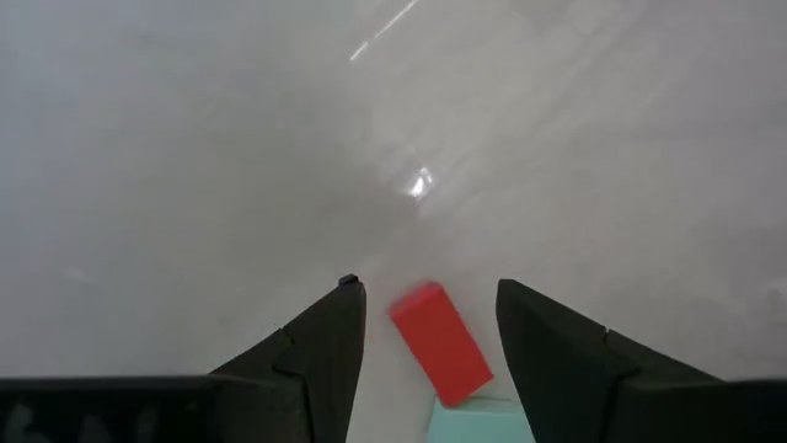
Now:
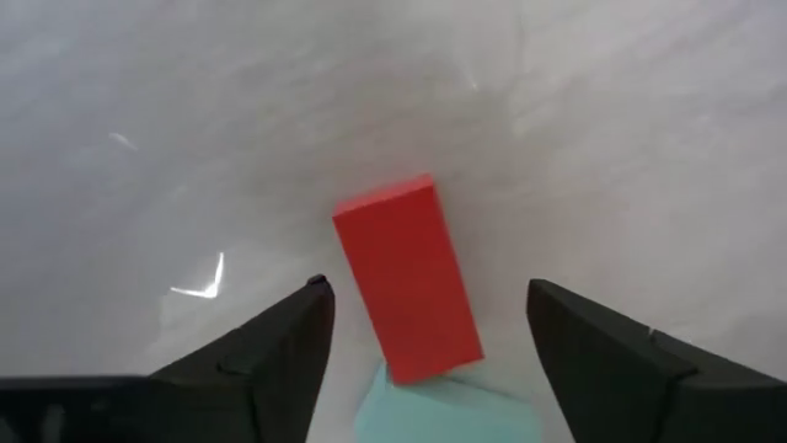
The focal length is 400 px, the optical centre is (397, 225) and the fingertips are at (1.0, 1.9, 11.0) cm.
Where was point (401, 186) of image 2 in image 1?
[423, 291]
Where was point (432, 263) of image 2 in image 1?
[454, 330]
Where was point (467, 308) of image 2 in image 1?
[477, 350]
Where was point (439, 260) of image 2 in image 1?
[457, 327]
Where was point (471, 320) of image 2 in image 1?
[481, 356]
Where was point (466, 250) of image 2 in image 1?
[467, 317]
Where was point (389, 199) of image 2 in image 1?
[423, 301]
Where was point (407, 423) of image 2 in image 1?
[457, 432]
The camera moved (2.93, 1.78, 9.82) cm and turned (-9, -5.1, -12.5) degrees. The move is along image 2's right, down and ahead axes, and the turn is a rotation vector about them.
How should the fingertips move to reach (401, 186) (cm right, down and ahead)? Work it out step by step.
Same point in image 1: (423, 291)
Lens distortion: small
With the camera's turn undone = (423, 291) rotated by (9, 5.1, 12.5) degrees = (450, 236)
Shift in y = 236 - 186 = 50 px
Pixels from centre = 236 - 225 = 11 px
Depth = (focal length * move down - pixels from centre * move ahead) / shift = (400 * 1.78 - 11 * 9.82) / 50 = (712 - 108.02) / 50 = 603.98 / 50 = 12.1 cm
Right of the camera = (x - centre x) * depth / focal length = (401 - 397) * 12.1 / 400 = 0.1 cm
Down from the camera = (y - centre y) * depth / focal length = (186 - 225) * 12.1 / 400 = -1.2 cm
From the fingertips = (right, down, depth) - fingertips = (0.1, -1.2, 12.1) - (1.0, 1.9, 11.0) = (-0.9, -3.1, 1.1) cm
Would the fingertips close on that exact spot? no
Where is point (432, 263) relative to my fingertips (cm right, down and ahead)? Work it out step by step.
Same point in image 1: (454, 330)
Lens distortion: small
With the camera's turn undone = (454, 330) rotated by (9, 5.1, 12.5) degrees = (471, 280)
Shift in x = 471 - 432 = 39 px
Pixels from centre = 471 - 397 = 74 px
Depth = (focal length * move right - pixels from centre * move ahead) / shift = (400 * 2.93 - 74 * 9.82) / 39 = (1172 - 726.68) / 39 = 445.32 / 39 = 11.4 cm
Right of the camera = (x - centre x) * depth / focal length = (432 - 397) * 11.4 / 400 = 1.0 cm
Down from the camera = (y - centre y) * depth / focal length = (263 - 225) * 11.4 / 400 = 1.1 cm
From the fingertips = (right, down, depth) - fingertips = (1.0, 1.1, 11.4) - (1.0, 1.9, 11.0) = (0.0, -0.8, 0.4) cm
Would the fingertips close on that exact spot? maybe
